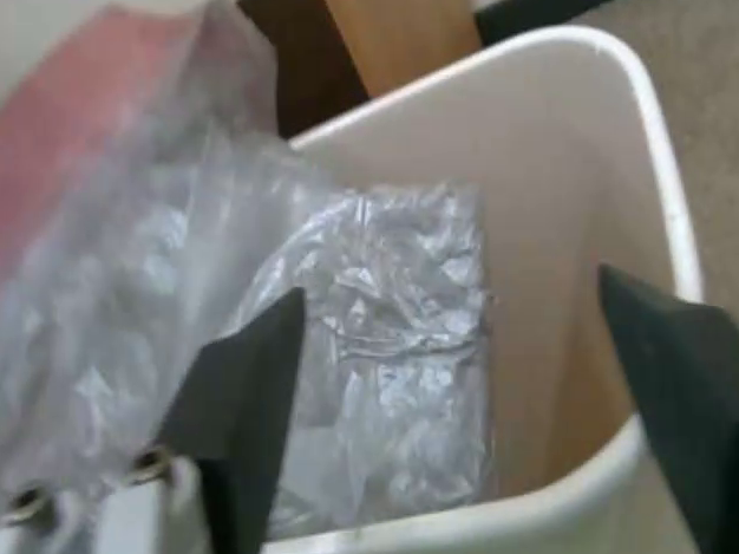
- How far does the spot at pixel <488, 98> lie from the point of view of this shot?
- Looks like 22.2 centimetres.
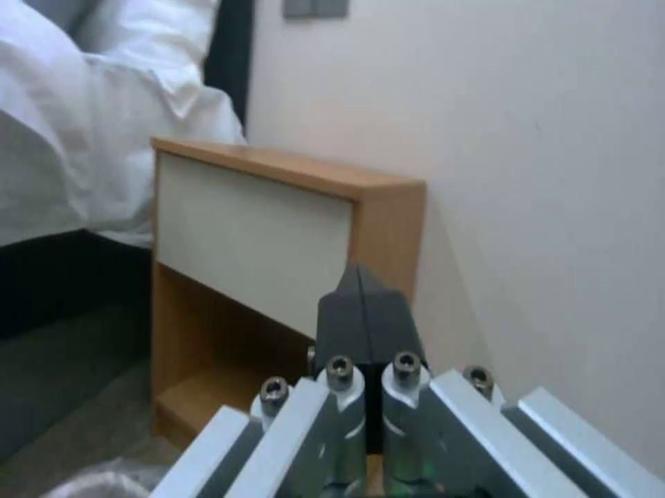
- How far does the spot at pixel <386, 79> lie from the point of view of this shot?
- Looks like 70.7 centimetres.
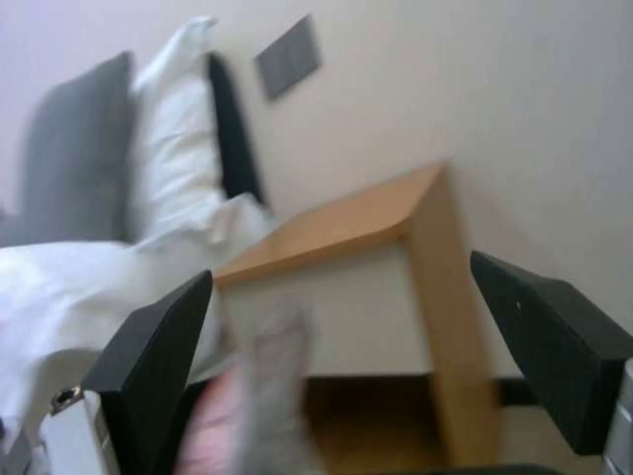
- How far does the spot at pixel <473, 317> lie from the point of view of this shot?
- Looks like 62.9 centimetres.
